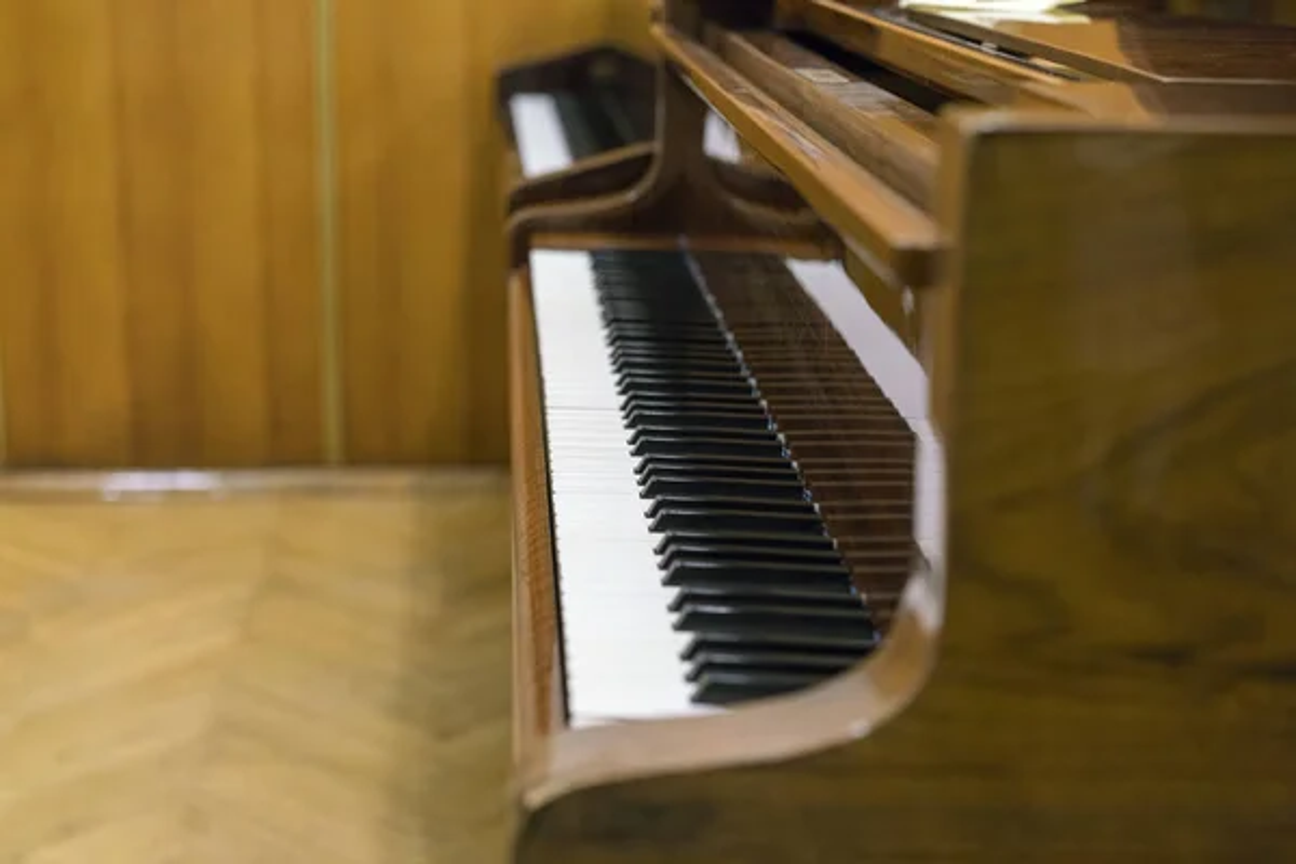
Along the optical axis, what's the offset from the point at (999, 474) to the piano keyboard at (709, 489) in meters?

0.419m

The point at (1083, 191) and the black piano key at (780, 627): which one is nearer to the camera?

the point at (1083, 191)

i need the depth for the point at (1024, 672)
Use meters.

1.197m

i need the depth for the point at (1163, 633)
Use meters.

1.197m

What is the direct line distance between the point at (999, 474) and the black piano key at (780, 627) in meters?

0.221m

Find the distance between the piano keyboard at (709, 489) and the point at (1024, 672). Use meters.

0.421m

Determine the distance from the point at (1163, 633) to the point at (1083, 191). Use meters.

0.221m

